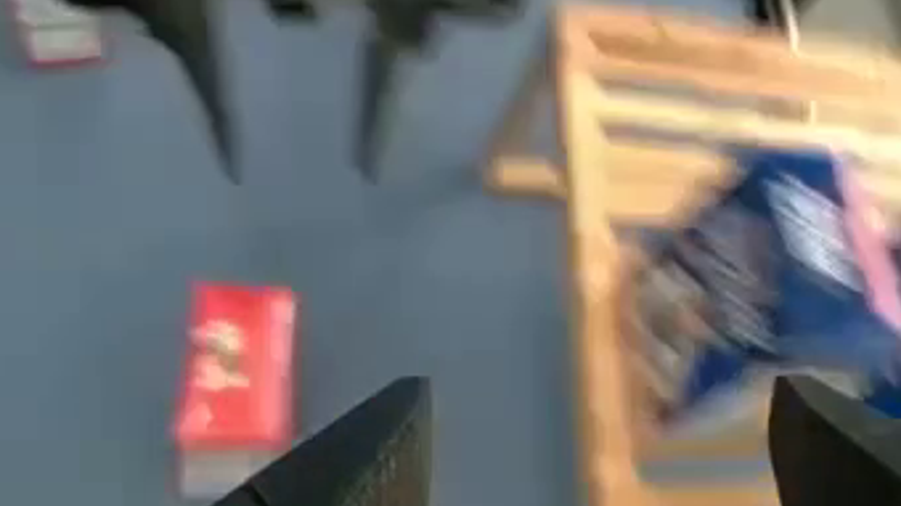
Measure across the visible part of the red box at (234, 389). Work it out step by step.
Physical span ≈ 4.3 cm
Endpoints: (184, 389), (292, 389)
Span in the image = 292 − 184 = 108 px
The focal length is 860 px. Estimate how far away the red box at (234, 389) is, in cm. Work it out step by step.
Depth = focal length × physical span ÷ span in the image = 860 × 4.3 ÷ 108 = 34.2 cm
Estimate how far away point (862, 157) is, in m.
0.460
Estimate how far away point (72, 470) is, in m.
0.435
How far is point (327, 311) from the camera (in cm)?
50.7
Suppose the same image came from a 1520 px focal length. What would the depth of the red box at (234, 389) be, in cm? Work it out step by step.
Depth = focal length × physical span ÷ span in the image = 1520 × 4.3 ÷ 108 = 60.5 cm
